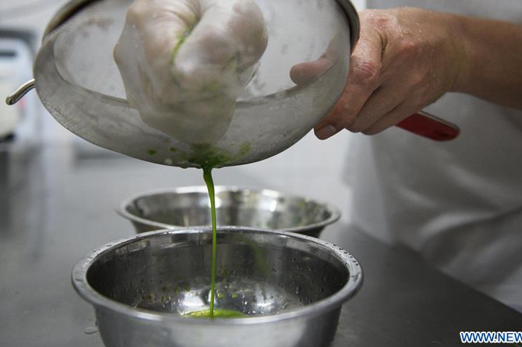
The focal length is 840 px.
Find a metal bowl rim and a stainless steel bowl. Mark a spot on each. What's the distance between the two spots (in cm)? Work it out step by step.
Metal bowl rim: pixel (254, 320), depth ≈ 43.6 cm
Stainless steel bowl: pixel (228, 210), depth ≈ 74.4 cm
Difference in the image plane ≈ 3.6 cm
Depth difference = 74.4 − 43.6 = 30.8 cm
Total distance = √(difference in the image plane² + depth difference²) = √(3.6² + 30.8²) = 31.0 cm
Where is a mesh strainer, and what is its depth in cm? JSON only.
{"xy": [259, 104], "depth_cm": 57.1}
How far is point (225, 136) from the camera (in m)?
0.574
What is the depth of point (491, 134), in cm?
79.3
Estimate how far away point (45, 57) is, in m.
0.546
